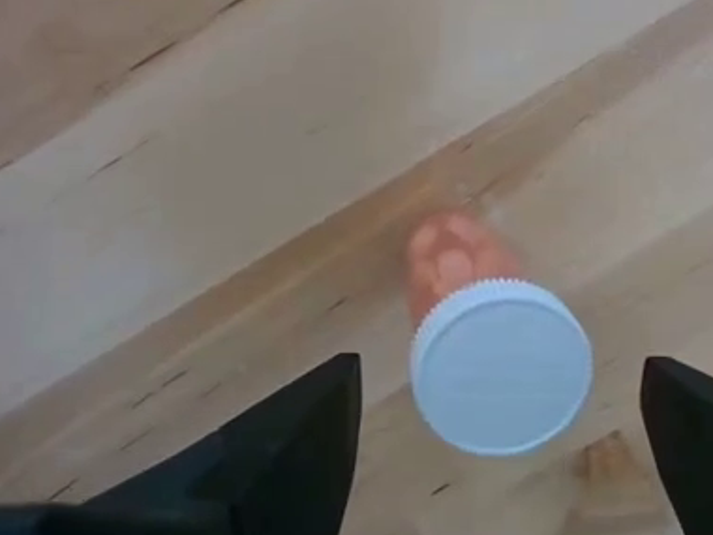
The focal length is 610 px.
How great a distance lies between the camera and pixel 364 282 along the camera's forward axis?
0.144 m

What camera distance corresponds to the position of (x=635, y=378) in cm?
15.3

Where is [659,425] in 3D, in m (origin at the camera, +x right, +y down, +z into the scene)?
(0.049, 0.026, 0.092)

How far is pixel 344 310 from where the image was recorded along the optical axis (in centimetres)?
14.7

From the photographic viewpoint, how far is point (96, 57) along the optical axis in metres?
0.129

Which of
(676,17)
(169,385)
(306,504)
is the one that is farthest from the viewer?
(169,385)

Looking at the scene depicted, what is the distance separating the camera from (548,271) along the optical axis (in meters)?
0.143

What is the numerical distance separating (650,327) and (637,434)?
3.3 centimetres

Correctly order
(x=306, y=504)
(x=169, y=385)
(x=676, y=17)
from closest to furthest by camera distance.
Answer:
1. (x=306, y=504)
2. (x=676, y=17)
3. (x=169, y=385)

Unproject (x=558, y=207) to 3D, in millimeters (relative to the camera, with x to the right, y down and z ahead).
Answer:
(48, -14, 138)

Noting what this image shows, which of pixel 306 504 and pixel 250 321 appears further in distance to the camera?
pixel 250 321

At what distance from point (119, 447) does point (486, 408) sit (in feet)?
0.350

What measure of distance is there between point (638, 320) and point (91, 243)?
0.131 metres

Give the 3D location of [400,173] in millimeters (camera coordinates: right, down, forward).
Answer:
(10, -21, 136)

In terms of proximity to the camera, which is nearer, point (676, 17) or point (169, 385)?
point (676, 17)

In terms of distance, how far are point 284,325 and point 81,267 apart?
0.045 m

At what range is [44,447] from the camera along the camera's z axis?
158mm

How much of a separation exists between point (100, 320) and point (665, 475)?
0.123 meters

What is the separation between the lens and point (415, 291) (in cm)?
13.4

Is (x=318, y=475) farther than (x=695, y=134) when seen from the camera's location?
No

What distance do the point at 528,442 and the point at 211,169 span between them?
0.287 feet

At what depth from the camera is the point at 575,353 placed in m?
0.086

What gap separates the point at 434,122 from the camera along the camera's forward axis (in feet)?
0.434
